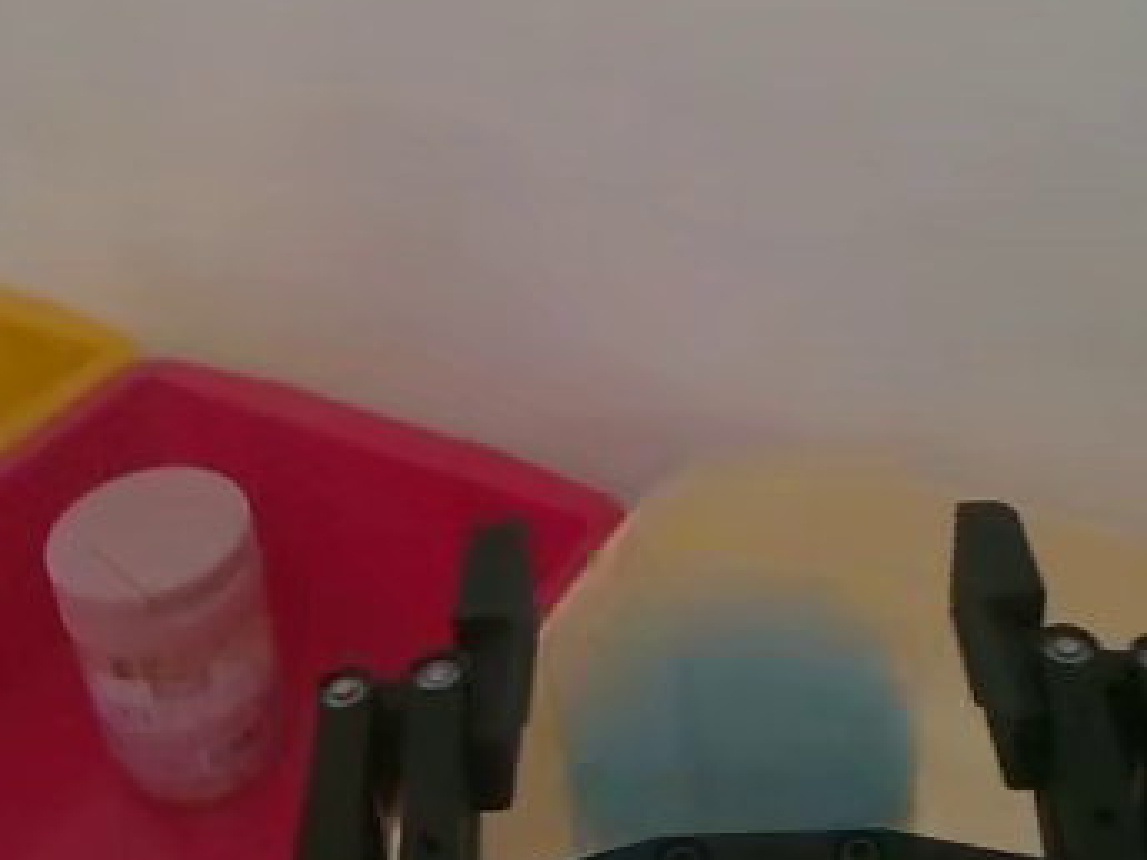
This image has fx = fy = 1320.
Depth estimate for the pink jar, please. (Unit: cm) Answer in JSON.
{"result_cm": 31.5}
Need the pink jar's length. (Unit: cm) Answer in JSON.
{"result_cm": 8.8}
